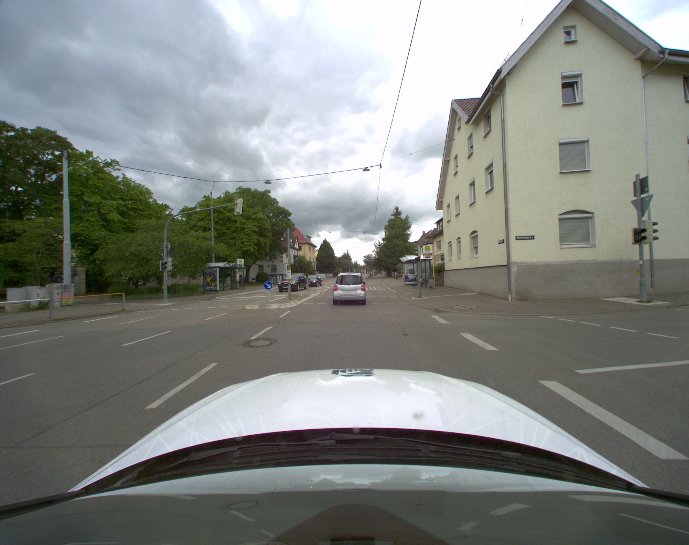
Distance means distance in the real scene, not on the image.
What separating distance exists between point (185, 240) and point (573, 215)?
2409 centimetres

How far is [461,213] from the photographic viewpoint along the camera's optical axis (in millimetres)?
17646

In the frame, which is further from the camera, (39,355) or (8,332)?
(8,332)

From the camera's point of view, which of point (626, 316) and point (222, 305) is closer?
point (626, 316)

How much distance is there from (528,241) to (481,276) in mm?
3588

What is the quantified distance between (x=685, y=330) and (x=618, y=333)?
1.44m

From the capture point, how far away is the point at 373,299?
1490 centimetres

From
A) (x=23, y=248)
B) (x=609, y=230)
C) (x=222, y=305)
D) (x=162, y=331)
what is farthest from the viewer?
(x=23, y=248)

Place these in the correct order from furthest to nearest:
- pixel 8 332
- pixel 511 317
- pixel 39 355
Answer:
pixel 8 332 → pixel 511 317 → pixel 39 355

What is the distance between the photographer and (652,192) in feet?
35.6

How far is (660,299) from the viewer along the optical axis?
376 inches

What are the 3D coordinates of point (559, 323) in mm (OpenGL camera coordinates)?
(5922, -1448, -7258)

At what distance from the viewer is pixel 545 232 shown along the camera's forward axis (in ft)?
36.5

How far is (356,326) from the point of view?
297 inches

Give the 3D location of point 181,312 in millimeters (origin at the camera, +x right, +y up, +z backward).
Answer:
(-7809, -1919, -12019)

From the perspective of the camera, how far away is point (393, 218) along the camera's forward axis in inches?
2380

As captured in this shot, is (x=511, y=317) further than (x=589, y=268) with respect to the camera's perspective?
No

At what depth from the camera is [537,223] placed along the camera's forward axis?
11.2 metres

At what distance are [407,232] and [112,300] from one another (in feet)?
173

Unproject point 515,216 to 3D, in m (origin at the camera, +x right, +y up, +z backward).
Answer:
(7.28, 2.34, -11.30)

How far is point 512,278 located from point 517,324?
183 inches

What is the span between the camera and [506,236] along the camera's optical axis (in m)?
11.6

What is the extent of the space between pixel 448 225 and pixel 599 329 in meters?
15.3
